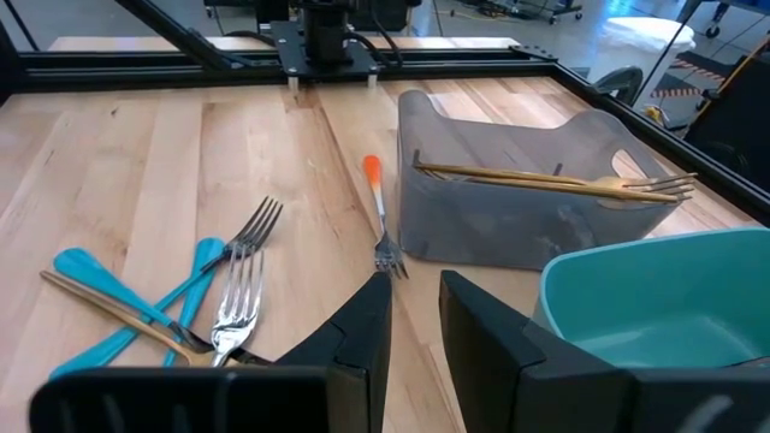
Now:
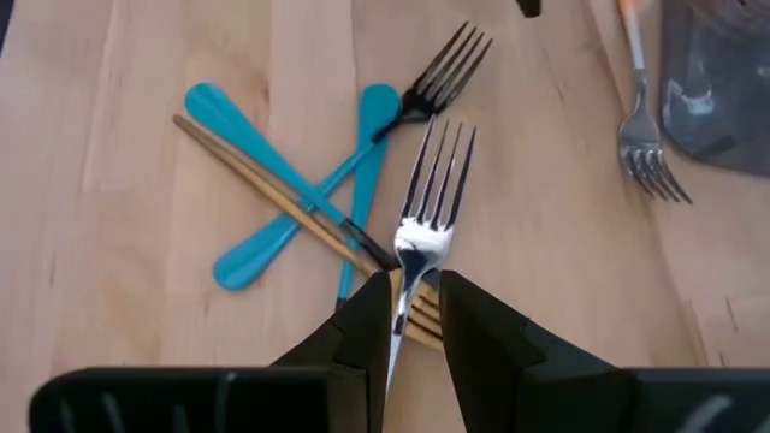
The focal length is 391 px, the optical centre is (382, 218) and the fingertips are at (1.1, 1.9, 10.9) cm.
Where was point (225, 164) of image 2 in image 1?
[81, 298]
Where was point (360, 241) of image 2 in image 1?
[184, 336]
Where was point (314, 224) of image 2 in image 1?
[151, 330]
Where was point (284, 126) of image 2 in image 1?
[135, 270]
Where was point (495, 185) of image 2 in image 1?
[291, 292]
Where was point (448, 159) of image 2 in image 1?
[253, 278]
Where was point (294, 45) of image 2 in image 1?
[151, 220]
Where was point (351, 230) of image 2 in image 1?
[178, 330]
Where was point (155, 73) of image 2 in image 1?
[32, 246]
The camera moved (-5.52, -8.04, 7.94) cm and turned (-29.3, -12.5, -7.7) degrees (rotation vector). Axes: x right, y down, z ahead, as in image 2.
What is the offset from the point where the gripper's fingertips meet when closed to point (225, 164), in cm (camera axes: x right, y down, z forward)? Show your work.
Match in image 1: (81, 298)
Lens distortion: small
Without the rotation = (81, 298) rotated by (29.3, 12.5, 7.7) degrees = (194, 62)
Shift in y = 62 − 164 = -102 px
Pixels from centre = 62 − 218 = -156 px
Depth = (focal length × move down − pixels from centre × move ahead) ÷ shift = (391 × (-8.04) − (-156) × 7.94) ÷ (-102) = (-3143.64 − (-1238.64)) ÷ (-102) = -1905 ÷ (-102) = 18.7 cm
Right of the camera = (x − centre x) × depth ÷ focal length = (225 − 382) × 18.7 ÷ 391 = -7.5 cm
Down from the camera = (y − centre y) × depth ÷ focal length = (164 − 218) × 18.7 ÷ 391 = -2.6 cm
From the fingertips = (right, down, depth) − fingertips = (-7.5, -2.6, 18.7) − (1.1, 1.9, 10.9) = (-8.6, -4.5, 7.8) cm
Between the fingers? no
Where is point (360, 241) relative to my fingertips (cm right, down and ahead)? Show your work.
Match in image 1: (184, 336)
Lens distortion: small
Without the rotation = (184, 336) rotated by (29.3, 12.5, 7.7) degrees = (284, 110)
Shift in y = 110 − 241 = -131 px
Pixels from centre = 110 − 218 = -108 px
Depth = (focal length × move down − pixels from centre × move ahead) ÷ shift = (391 × (-8.04) − (-108) × 7.94) ÷ (-131) = (-3143.64 − (-857.52)) ÷ (-131) = -2286.12 ÷ (-131) = 17.5 cm
Right of the camera = (x − centre x) × depth ÷ focal length = (360 − 382) × 17.5 ÷ 391 = -1.0 cm
Down from the camera = (y − centre y) × depth ÷ focal length = (241 − 218) × 17.5 ÷ 391 = 1.0 cm
From the fingertips = (right, down, depth) − fingertips = (-1.0, 1.0, 17.5) − (1.1, 1.9, 10.9) = (-2.1, -0.9, 6.6) cm
Between the fingers? no
